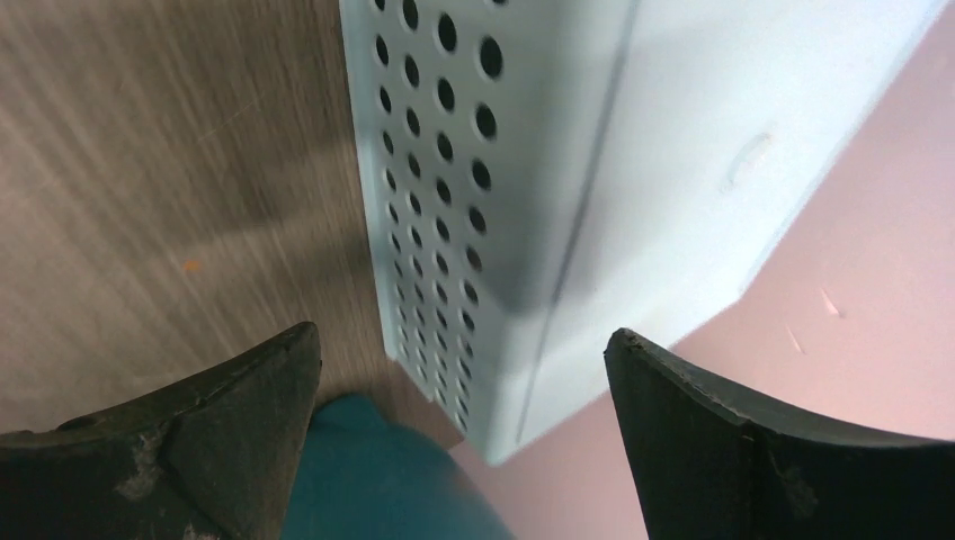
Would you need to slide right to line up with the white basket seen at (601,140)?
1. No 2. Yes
2.
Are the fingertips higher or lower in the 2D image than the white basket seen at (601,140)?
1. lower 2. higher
1.
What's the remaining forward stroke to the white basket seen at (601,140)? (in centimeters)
1.2 centimeters
